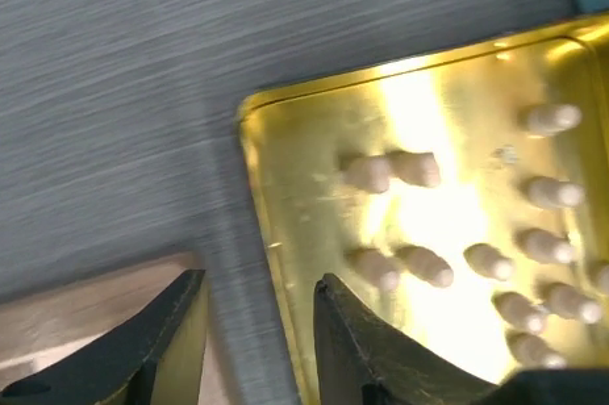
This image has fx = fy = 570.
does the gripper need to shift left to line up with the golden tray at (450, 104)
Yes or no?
No
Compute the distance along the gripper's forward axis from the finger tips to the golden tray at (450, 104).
13.3 cm
